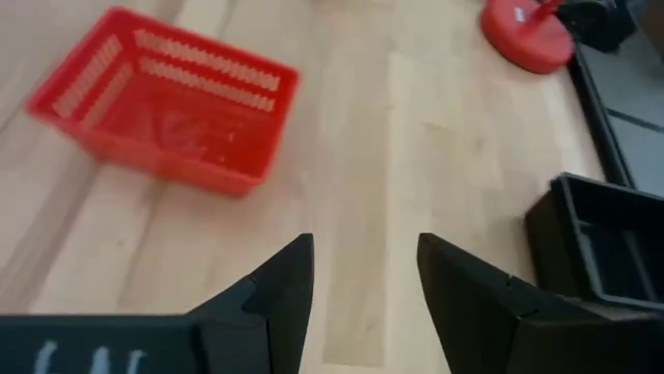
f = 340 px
Measured at the fingertips, my distance to the basket at column 165, row 99 is 26.2 centimeters.
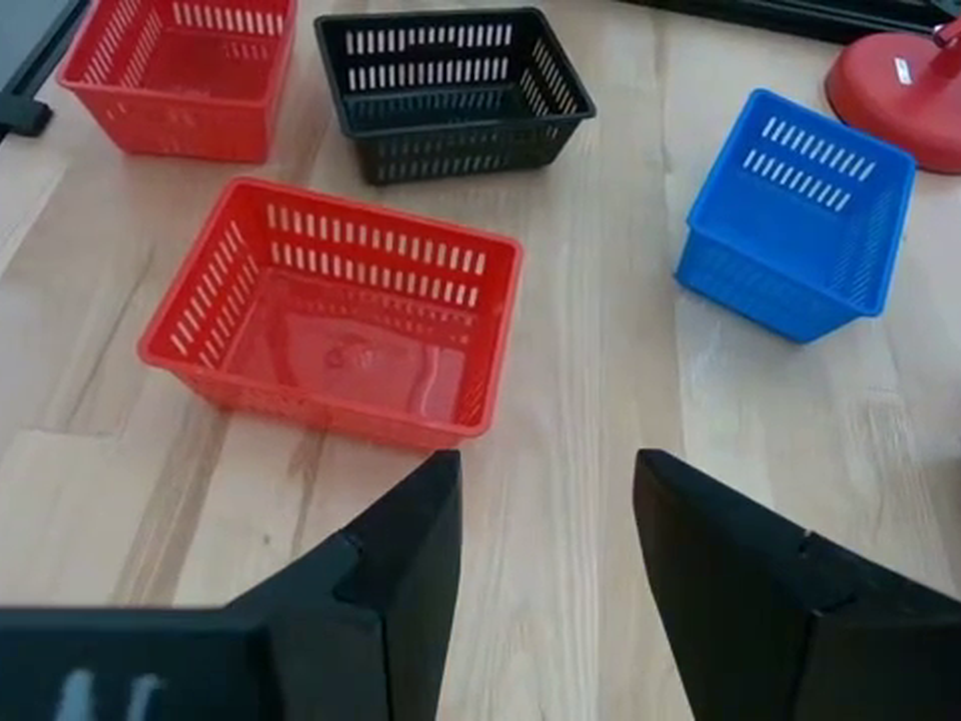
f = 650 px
Measured at the fingertips, my distance to the blue basket at column 793, row 211 is 42.0 centimeters.
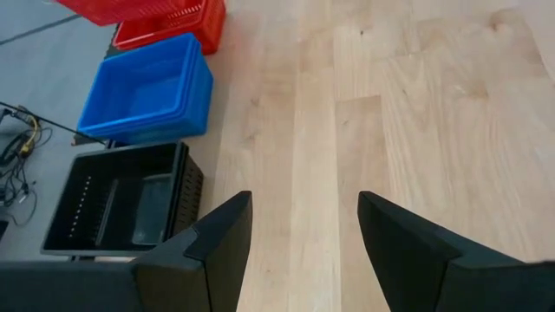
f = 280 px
Measured at the fingertips, my distance to the black baskets at column 121, row 204 is 32.0 centimeters.
